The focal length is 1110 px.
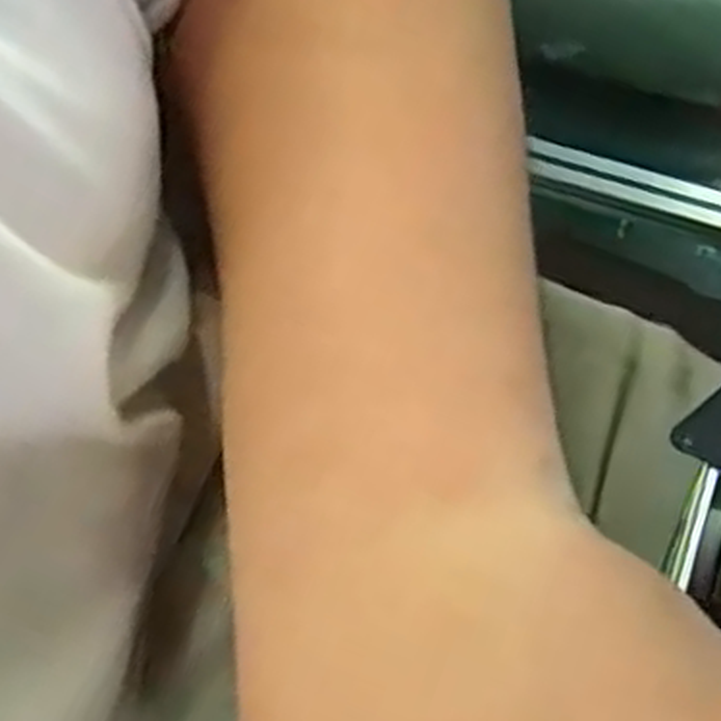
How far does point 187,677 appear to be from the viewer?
0.292 m

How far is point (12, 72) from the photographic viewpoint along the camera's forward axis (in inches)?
8.32

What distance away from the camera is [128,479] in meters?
0.258

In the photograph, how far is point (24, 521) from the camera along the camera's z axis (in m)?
0.250

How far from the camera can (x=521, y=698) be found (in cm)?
17.8

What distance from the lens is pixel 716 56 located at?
367mm

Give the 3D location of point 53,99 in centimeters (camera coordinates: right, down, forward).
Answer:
(-5.7, -5.1, 22.0)

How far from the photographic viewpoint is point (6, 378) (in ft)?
0.742

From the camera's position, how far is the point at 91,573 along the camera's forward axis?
256mm

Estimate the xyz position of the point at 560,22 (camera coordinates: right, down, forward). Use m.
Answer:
(0.072, -0.123, 0.385)

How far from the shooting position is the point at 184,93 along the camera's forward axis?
264 mm
